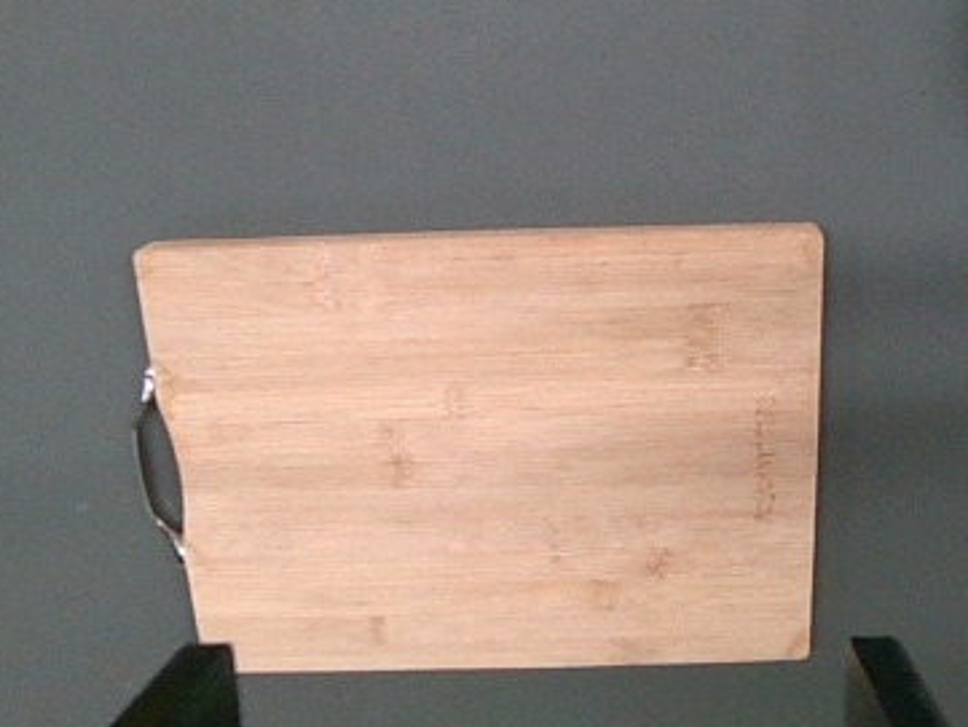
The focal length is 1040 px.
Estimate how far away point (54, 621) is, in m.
0.57
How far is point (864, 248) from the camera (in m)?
0.51
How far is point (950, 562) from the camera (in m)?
0.56
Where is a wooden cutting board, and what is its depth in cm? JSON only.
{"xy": [475, 449], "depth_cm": 52.4}
